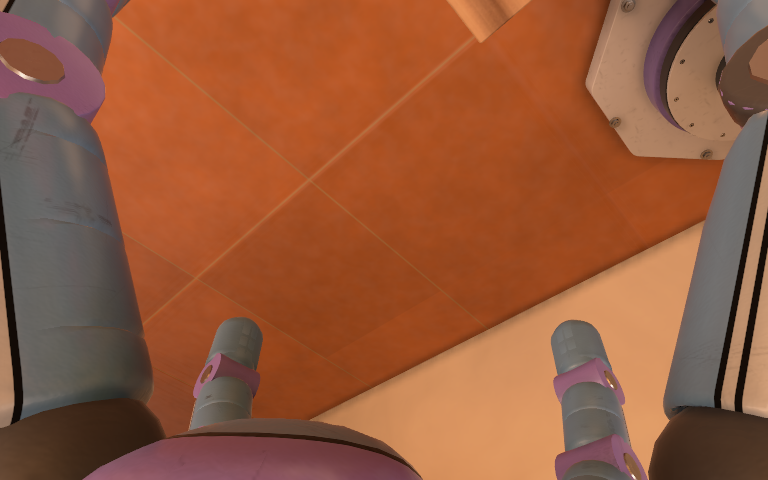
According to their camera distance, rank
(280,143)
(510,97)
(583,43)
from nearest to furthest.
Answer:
(583,43) < (510,97) < (280,143)

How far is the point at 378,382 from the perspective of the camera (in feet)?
5.96

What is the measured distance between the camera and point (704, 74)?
880mm

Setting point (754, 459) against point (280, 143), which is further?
point (280, 143)

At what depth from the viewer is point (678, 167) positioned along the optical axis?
3.823 ft

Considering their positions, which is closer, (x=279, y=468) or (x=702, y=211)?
(x=279, y=468)

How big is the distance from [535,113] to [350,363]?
110.6 centimetres

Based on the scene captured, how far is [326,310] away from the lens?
1559mm

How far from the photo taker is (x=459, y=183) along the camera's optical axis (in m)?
1.22

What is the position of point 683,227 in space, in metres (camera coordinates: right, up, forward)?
(0.820, 0.034, 1.283)

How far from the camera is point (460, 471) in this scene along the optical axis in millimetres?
1336

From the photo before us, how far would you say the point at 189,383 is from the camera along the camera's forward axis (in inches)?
73.68

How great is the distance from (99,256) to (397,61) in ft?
3.42

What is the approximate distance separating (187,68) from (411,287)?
2.825ft

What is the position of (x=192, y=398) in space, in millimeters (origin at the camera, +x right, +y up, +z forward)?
(-794, -657, 1943)

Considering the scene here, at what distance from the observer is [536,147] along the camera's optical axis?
1.15m

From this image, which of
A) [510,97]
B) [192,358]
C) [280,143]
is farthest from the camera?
[192,358]

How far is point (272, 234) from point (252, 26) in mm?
570

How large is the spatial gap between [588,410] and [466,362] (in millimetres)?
1456

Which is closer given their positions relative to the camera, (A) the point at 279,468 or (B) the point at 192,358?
(A) the point at 279,468

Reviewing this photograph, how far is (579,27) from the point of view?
966 millimetres

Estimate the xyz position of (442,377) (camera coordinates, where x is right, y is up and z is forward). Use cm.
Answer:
(20.0, -47.1, 160.6)

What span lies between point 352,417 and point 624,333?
1054mm
